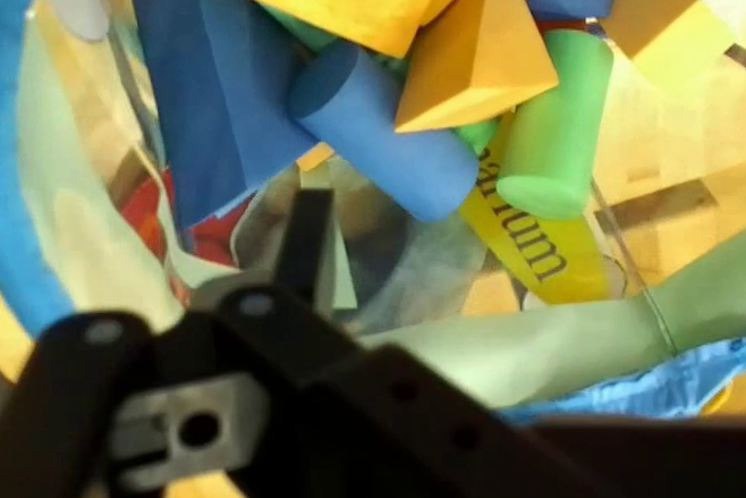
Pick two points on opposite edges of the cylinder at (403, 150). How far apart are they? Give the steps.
Actual span ≈ 8.2 cm
Endpoints: (308, 65), (460, 201)
Span in pixels = √((460 − 308)² + (201 − 65)²) = 204 px
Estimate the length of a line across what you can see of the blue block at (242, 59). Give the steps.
Actual span ≈ 6.0 cm
Endpoints: (151, 79), (295, 48)
Span in pixels = √((295 − 151)² + (79 − 48)²) = 147 px
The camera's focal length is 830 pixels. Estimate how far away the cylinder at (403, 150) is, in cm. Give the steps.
Distance = focal length × actual span / span in pixels = 830 × 8.2 / 204 = 33.4 cm
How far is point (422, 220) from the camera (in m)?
0.355
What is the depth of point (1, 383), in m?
2.076
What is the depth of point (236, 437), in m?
0.113
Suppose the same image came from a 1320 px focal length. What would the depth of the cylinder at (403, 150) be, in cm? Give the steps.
Distance = focal length × actual span / span in pixels = 1320 × 8.2 / 204 = 53.1 cm
